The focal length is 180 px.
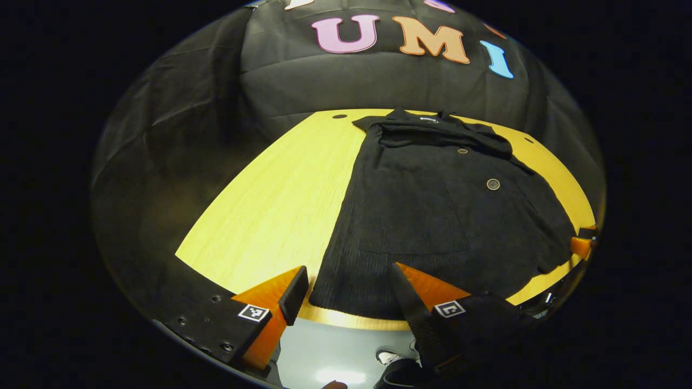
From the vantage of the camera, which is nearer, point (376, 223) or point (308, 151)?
point (376, 223)

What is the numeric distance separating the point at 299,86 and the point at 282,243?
0.794m

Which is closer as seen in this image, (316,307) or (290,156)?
(316,307)

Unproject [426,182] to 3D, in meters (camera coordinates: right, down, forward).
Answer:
(0.110, -0.023, 0.214)

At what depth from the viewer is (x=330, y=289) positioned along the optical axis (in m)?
0.126

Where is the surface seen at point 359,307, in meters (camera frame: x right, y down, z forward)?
(0.011, 0.103, 0.112)

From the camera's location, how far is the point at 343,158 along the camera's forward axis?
295 millimetres

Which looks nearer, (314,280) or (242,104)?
(314,280)

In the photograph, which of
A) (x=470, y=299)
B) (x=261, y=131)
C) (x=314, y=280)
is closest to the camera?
(x=470, y=299)

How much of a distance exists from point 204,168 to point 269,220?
0.518 meters

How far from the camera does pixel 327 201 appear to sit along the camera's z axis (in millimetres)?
214

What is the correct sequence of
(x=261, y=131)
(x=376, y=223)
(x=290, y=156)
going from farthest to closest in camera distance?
1. (x=261, y=131)
2. (x=290, y=156)
3. (x=376, y=223)

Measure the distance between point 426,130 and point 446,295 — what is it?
30.0 cm

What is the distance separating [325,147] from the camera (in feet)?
1.114

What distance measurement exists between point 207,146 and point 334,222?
24.51 inches

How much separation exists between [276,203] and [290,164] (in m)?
0.111

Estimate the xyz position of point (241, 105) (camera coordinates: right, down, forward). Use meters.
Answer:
(-0.545, -0.542, 0.649)

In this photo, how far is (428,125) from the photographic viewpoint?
273 millimetres

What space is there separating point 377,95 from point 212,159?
74.1 cm

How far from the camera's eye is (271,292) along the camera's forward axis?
89 mm

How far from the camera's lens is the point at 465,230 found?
0.488 feet

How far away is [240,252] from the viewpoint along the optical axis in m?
0.161

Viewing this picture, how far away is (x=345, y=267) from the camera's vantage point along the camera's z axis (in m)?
0.141
